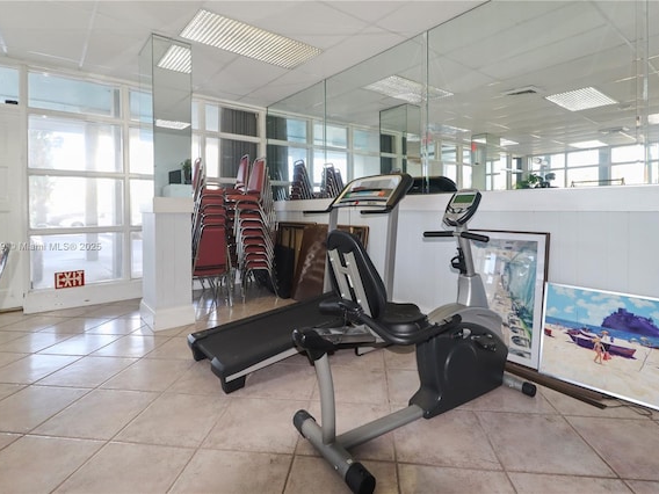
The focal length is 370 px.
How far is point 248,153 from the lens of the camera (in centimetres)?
652

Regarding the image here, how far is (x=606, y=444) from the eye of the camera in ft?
6.43

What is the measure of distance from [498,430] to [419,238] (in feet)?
6.84

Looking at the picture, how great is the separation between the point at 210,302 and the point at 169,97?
2617 millimetres

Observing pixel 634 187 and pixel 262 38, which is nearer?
pixel 634 187

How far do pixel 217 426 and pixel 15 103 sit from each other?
4937 millimetres

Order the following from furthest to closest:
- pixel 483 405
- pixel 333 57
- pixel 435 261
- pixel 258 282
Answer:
pixel 258 282 → pixel 333 57 → pixel 435 261 → pixel 483 405

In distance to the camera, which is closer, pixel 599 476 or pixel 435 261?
pixel 599 476

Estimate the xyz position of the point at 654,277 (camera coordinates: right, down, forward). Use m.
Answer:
(2.07, 0.20, 2.39)

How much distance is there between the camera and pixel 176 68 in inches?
167

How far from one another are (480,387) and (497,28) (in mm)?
3530

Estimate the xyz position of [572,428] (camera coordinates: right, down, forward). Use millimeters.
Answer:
(1363, 1019, 2102)

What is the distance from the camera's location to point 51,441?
1953 millimetres

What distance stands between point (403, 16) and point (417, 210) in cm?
194

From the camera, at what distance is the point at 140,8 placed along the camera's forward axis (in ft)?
11.4

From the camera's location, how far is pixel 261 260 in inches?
195

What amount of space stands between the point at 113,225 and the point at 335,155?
3.41m

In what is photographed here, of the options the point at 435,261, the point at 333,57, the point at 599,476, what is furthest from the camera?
the point at 333,57

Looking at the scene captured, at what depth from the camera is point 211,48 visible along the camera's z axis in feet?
14.2

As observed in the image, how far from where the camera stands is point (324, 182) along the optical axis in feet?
18.4

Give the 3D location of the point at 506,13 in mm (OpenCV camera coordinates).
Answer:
(1718, -2273, 3632)

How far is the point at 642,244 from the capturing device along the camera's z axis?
244 centimetres

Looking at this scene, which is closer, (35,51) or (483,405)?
(483,405)
